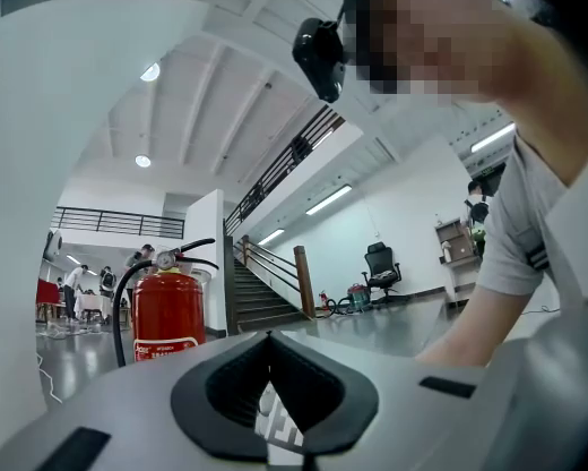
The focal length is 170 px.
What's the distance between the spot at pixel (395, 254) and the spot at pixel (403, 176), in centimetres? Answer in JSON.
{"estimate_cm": 141.7}

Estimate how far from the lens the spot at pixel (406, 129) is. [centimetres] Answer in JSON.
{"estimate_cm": 240.5}

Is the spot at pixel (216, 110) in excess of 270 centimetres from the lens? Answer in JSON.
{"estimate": true}

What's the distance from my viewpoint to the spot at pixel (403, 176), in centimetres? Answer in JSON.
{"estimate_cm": 286.9}

